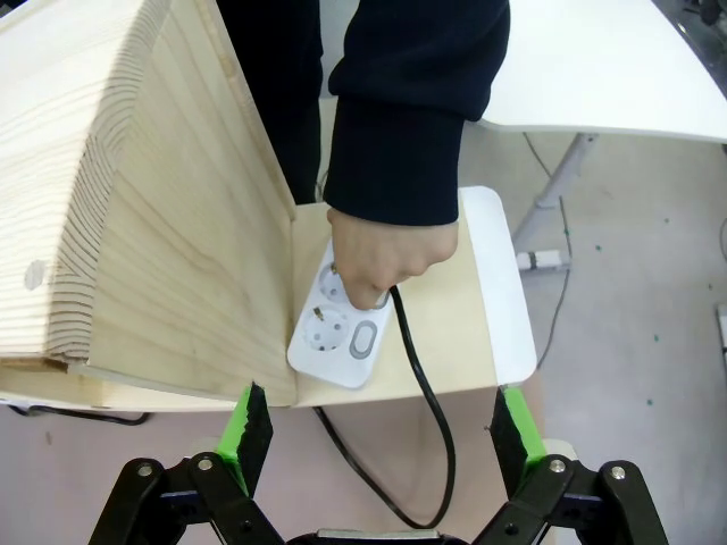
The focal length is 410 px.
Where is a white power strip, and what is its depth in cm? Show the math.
Location: (336, 337)
Edge pixels: (305, 303), (383, 331)
Span in the image = √((383 − 305)² + (331 − 303)²) = 83 px
Physical span ≈ 6.9 cm
Depth = focal length × physical span / span in the image = 410 × 6.9 / 83 = 34.1 cm
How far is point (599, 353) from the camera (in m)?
1.25
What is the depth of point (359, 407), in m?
0.39
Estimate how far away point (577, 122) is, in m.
0.52
